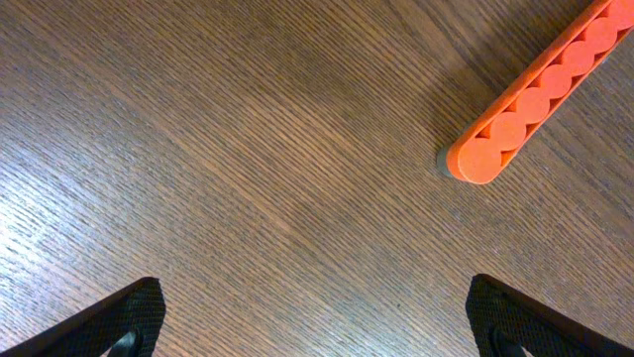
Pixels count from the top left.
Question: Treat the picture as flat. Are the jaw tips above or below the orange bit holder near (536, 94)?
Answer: below

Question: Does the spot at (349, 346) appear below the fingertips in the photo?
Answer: yes

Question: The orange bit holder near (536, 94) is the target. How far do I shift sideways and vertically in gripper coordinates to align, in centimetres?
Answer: 8.7 right, 4.7 up

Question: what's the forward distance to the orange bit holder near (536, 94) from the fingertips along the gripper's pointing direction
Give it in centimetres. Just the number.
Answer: 5.7

